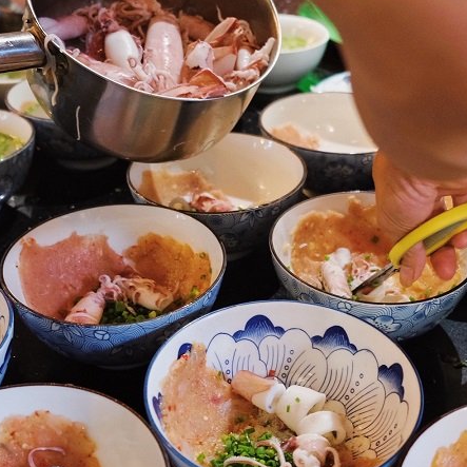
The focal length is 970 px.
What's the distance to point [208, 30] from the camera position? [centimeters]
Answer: That's 63.7 centimeters.
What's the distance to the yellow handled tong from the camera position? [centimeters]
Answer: That's 60.5 centimeters.
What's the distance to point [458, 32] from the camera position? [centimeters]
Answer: That's 36.5 centimeters.
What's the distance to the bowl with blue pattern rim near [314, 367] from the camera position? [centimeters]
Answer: That's 62.0 centimeters.
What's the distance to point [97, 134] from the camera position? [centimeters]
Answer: That's 58.5 centimeters.
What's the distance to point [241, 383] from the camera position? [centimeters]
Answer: That's 61.1 centimeters.
